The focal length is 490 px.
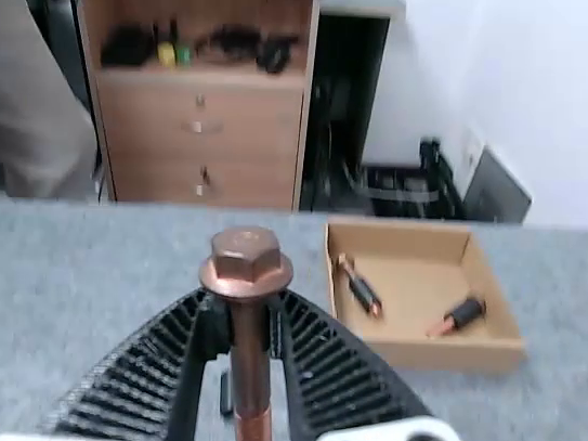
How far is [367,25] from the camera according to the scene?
1493mm

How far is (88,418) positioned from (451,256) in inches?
19.00

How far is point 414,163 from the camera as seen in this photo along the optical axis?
1689mm

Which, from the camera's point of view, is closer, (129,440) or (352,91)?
(129,440)

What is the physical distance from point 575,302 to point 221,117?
0.87 meters

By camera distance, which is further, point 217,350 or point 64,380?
point 64,380

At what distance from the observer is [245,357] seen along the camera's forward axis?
129 mm

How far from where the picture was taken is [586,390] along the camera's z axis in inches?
16.24

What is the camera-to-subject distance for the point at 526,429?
382 mm

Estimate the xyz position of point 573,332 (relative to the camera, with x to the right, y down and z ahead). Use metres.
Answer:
(0.250, 0.100, 0.462)

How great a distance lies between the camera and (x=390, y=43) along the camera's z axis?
4.908 ft

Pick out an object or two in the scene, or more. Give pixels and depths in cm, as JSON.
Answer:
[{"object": "copper bolt", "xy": [248, 322], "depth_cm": 12.2}]

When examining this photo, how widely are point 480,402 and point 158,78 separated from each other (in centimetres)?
96.7

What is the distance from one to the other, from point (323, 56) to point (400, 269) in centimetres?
115.5

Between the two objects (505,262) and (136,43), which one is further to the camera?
(136,43)

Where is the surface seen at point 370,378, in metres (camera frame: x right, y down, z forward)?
(0.015, 0.030, 0.096)

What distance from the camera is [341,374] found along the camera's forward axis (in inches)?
3.81

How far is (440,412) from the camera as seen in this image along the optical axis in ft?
1.28
